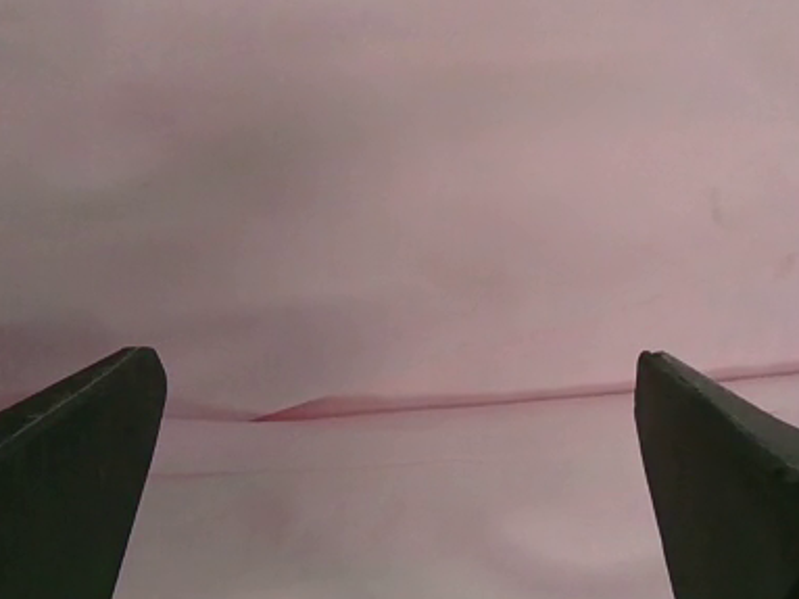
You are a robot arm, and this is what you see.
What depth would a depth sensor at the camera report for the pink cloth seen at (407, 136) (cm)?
21.4
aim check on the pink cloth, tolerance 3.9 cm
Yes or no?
yes
